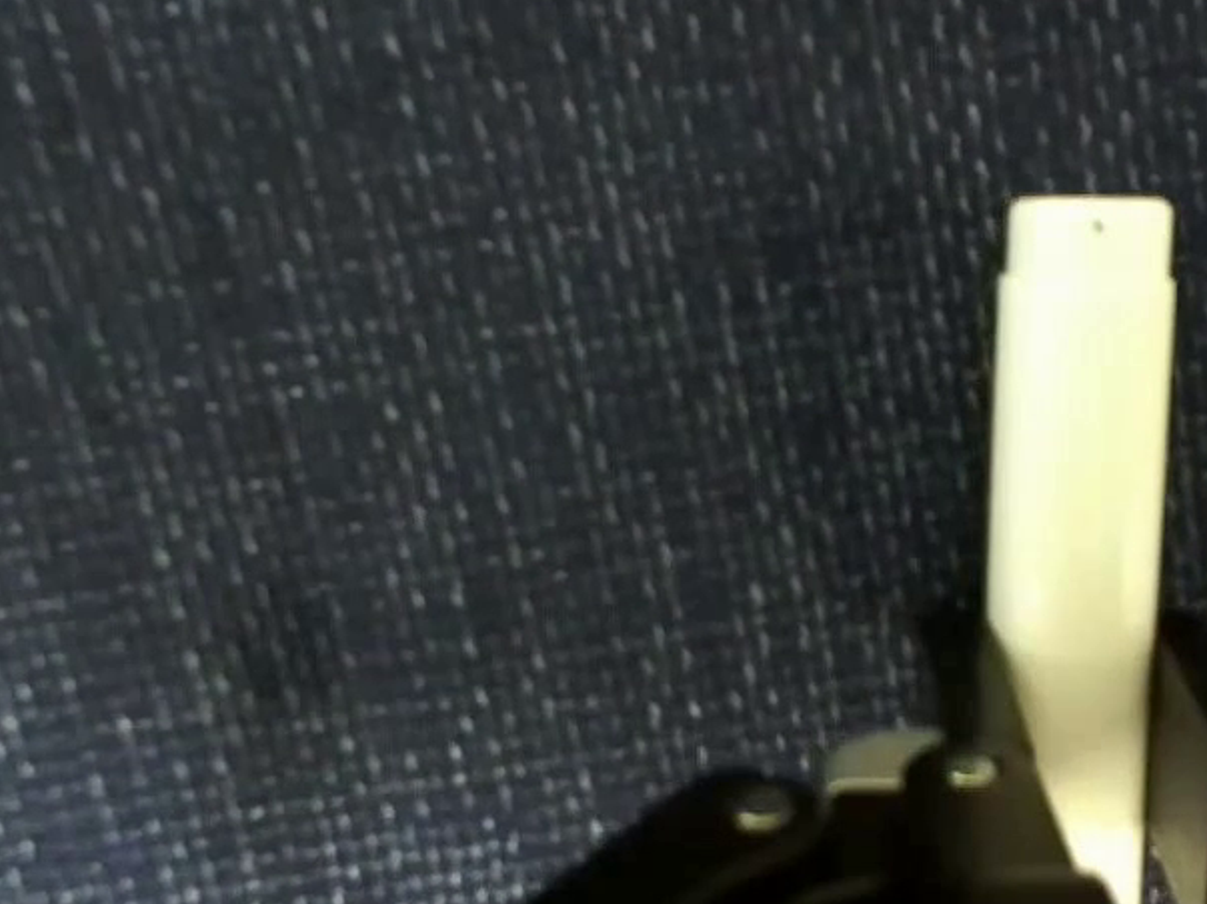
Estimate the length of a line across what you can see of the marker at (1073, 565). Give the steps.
Real size ≈ 1.8 cm
Edges: (987, 562), (1161, 569)
Size in pixels = √((1161 − 987)² + (569 − 562)²) = 174 px
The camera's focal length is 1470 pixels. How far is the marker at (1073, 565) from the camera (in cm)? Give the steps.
Distance from the camera = focal length × real size / size in pixels = 1470 × 1.8 / 174 = 15.2 cm
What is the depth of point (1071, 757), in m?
0.158
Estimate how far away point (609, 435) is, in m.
0.155
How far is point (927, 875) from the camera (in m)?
0.109
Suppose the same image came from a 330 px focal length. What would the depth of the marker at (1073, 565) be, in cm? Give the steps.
Distance from the camera = focal length × real size / size in pixels = 330 × 1.8 / 174 = 3.4 cm
